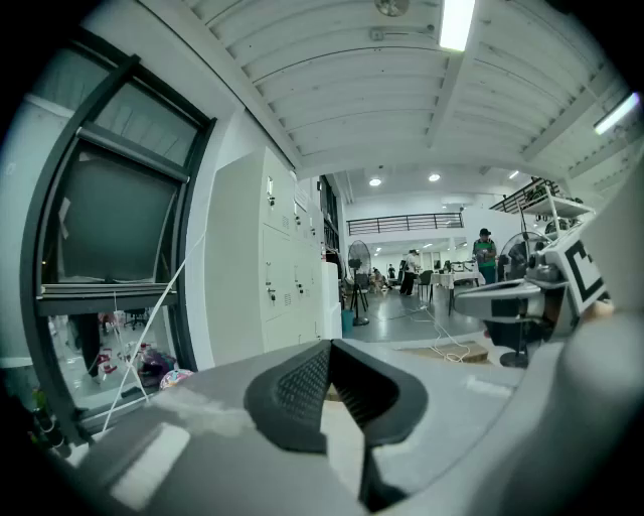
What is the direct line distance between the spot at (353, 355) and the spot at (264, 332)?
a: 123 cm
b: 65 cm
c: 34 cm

b

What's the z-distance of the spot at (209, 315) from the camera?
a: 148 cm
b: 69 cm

b

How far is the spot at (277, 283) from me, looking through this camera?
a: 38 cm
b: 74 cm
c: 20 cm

b

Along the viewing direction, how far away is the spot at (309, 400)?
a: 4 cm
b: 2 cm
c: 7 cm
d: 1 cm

c

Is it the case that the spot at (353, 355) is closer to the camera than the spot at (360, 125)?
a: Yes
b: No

a

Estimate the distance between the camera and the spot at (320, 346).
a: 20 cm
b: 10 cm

b

